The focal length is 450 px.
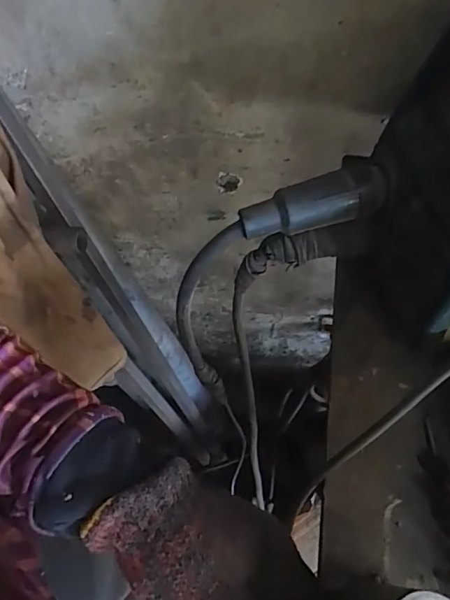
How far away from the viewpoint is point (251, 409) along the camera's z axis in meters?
0.553

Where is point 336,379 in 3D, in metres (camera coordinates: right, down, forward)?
(0.090, 0.064, 0.367)

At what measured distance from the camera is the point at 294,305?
87.0cm

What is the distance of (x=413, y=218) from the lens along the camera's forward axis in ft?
1.041

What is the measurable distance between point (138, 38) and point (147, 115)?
0.099m

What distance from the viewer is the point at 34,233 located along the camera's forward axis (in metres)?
0.503

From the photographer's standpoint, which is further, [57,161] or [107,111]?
[57,161]

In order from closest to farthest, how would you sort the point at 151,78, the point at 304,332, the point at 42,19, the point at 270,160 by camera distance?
1. the point at 42,19
2. the point at 151,78
3. the point at 270,160
4. the point at 304,332

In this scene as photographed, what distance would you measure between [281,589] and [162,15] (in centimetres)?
49.6

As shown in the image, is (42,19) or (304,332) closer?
(42,19)

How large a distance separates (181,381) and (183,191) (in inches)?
16.53

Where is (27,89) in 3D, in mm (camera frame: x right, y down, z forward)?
(-243, -259, 560)

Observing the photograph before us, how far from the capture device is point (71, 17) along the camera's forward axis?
464 millimetres

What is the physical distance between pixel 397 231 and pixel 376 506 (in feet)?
0.646

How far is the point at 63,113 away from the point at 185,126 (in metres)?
0.161

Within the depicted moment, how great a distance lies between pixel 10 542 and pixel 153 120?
1.554ft

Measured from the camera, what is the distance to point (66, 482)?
0.792 ft

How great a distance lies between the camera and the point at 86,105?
22.36 inches

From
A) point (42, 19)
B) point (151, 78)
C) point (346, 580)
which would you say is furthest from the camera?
point (151, 78)

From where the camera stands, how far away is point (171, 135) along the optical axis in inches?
22.93

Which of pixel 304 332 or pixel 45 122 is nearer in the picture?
pixel 45 122

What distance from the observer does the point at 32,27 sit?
48.0 centimetres

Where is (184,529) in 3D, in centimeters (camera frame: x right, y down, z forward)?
(-2.0, 11.6, 23.1)
